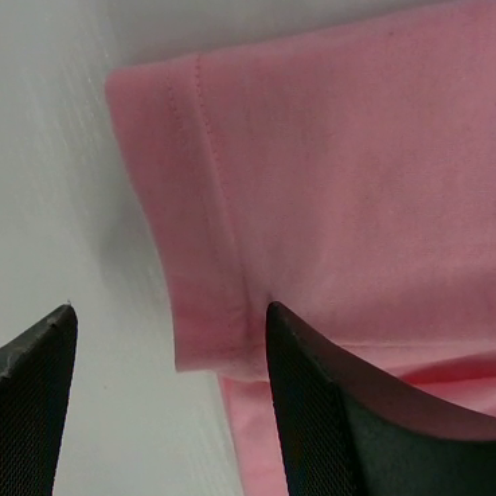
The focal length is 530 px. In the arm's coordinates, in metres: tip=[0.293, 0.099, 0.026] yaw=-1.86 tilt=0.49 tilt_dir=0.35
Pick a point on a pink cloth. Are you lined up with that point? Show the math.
Pink cloth: pixel (383, 176)
Spot straight below the gripper: (179, 290)
Error right in the picture ~ 0.052 m
Error up in the picture ~ 0.042 m
Picture right, in the arm's axes = (cos(yaw), sin(yaw)) = (cos(-1.86), sin(-1.86)) = (-0.285, -0.958)
Picture up, in the arm's axes = (-sin(yaw), cos(yaw)) = (0.958, -0.285)
Move = error right * picture right + error up * picture up = 0.052 * (-0.285, -0.958) + 0.042 * (0.958, -0.285) = (0.025, -0.062) m
New position = tip + move = (0.293, 0.099) + (0.025, -0.062) = (0.318, 0.037) m
Length of the move = sqrt(0.025**2 + (-0.062)**2) = 0.067 m
Lined up (within 0.02 m)? 0.067 >= 0.02, so no
